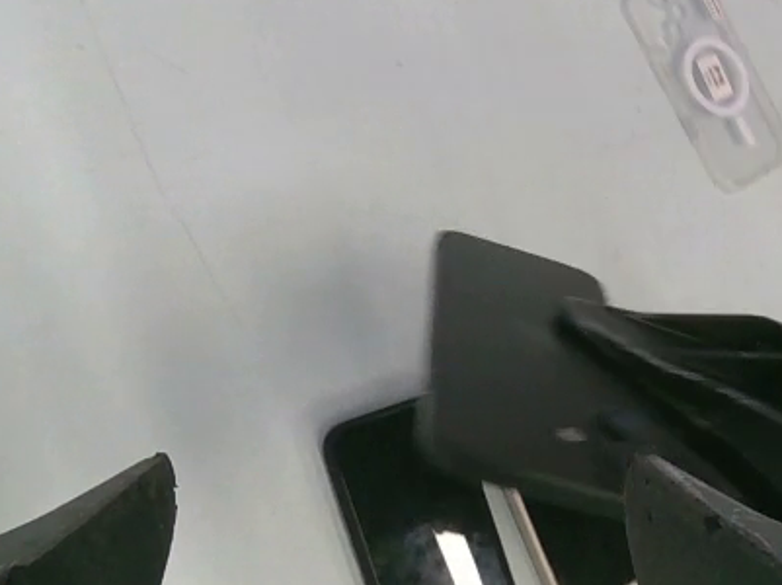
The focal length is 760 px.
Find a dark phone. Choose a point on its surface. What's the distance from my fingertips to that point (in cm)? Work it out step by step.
Where the fingertips would meet: pixel (397, 474), depth ≈ 14.9 cm
Dark phone: pixel (424, 533), depth ≈ 39.2 cm
Ahead = object depth - fingertip depth = 39.2 - 14.9 = 24.3 cm
Right of the fingertips ≈ 1.1 cm
Down from the fingertips ≈ 5.9 cm
Total distance = sqrt(ahead^2 + right^2 + down^2) = sqrt(24.3^2 + 1.1^2 + 5.9^2) = 25.0 cm
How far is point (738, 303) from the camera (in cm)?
50.5
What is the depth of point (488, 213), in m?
0.442
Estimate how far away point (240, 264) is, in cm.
38.5
